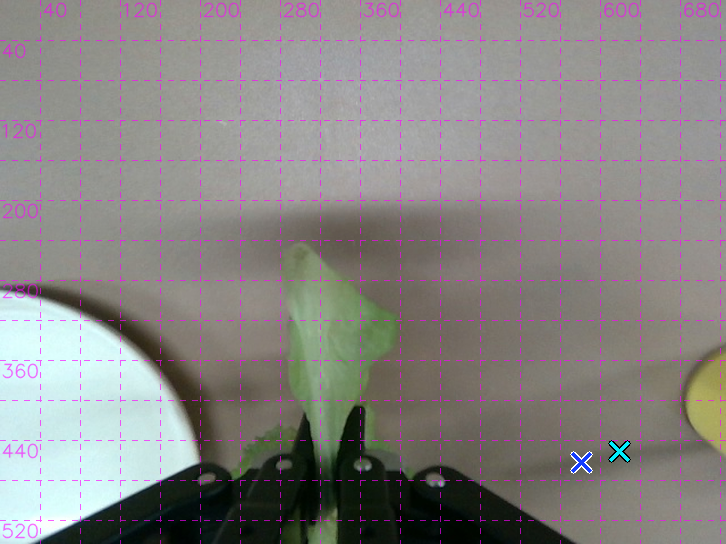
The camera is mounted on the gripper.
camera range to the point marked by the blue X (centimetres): 25.6
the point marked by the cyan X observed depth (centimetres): 25.5
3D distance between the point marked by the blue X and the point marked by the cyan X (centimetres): 2.3
